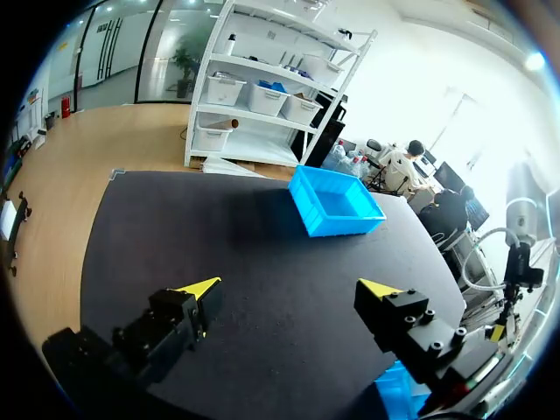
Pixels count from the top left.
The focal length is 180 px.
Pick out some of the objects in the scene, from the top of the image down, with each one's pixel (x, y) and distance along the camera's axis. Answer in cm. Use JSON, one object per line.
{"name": "white storage bin", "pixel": [321, 70], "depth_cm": 108.8}
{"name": "white metal shelf", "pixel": [279, 71], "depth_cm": 97.7}
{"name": "white storage bin", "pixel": [221, 90], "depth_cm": 103.2}
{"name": "white storage bin", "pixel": [269, 101], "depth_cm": 118.6}
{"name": "white storage bin", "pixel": [296, 109], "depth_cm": 131.3}
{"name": "white metal shelf", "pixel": [241, 110], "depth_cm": 115.6}
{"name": "brown cardboard tube", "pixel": [232, 123], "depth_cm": 126.4}
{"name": "white storage bin", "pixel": [205, 138], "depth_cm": 127.6}
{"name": "white metal shelf", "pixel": [241, 145], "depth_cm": 156.1}
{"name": "plastic water bottle", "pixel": [337, 153], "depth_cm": 186.3}
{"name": "black office chair", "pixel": [376, 184], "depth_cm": 212.6}
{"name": "blue plastic bin", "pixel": [328, 202], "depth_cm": 51.2}

